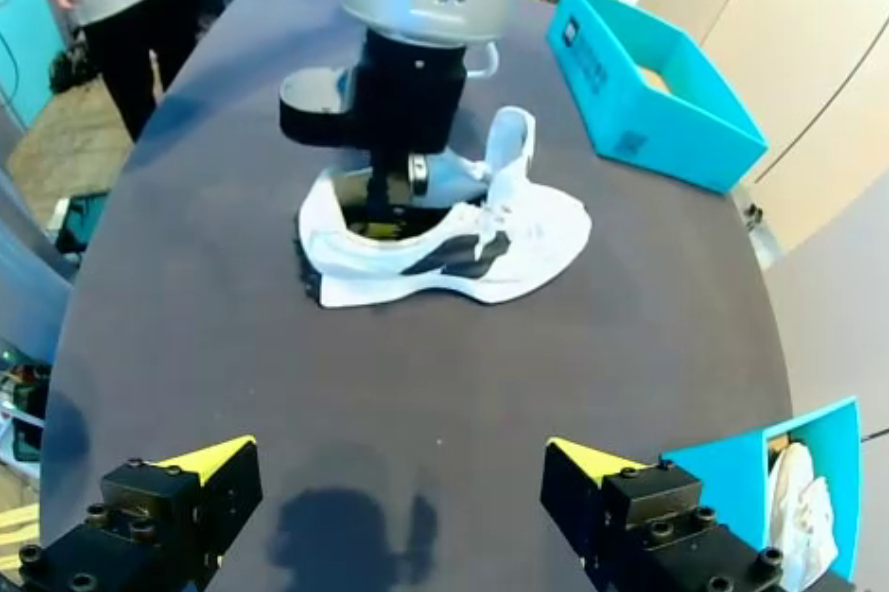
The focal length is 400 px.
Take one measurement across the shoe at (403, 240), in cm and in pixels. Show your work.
Real span ≈ 25.6 cm
Opposite edges: (304, 275), (551, 189)
Span in pixels = √((551 − 304)² + (275 − 189)²) = 262 px
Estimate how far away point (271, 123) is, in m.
0.450
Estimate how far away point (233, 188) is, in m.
0.404
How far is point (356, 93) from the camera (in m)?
0.214
